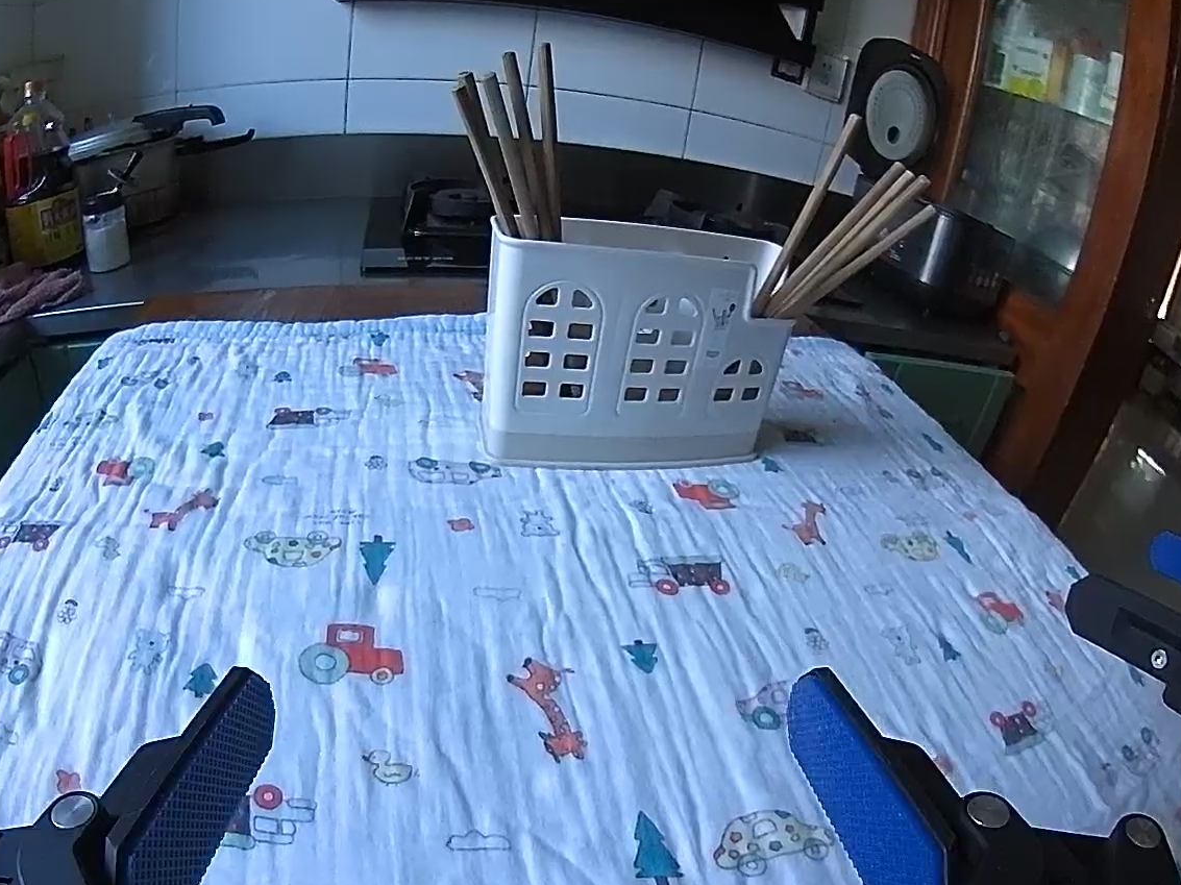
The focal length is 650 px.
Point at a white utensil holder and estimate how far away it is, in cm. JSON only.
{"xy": [625, 353], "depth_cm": 36.0}
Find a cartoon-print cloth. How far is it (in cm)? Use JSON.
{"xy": [533, 857], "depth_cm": 20.3}
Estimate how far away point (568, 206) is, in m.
1.10
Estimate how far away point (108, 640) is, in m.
0.25
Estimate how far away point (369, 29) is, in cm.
88.0
